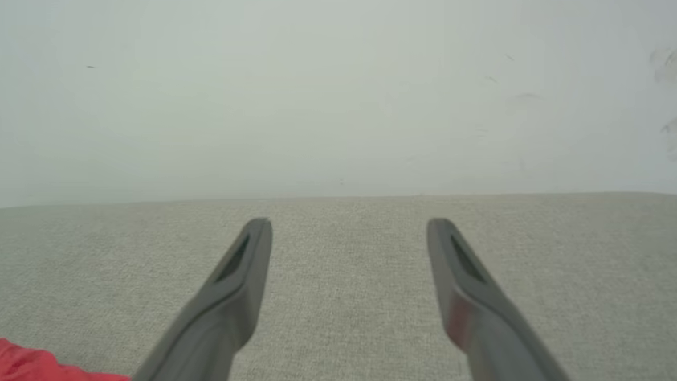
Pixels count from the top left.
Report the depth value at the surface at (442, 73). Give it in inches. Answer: About 21.5 in from the camera.
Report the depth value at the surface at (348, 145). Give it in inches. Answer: About 24.3 in from the camera.
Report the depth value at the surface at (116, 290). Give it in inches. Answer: About 13.9 in from the camera.
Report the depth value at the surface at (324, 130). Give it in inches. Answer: About 24.1 in from the camera.
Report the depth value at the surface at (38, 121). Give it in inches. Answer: About 27.4 in from the camera.
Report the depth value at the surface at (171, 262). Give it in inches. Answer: About 15.0 in from the camera.
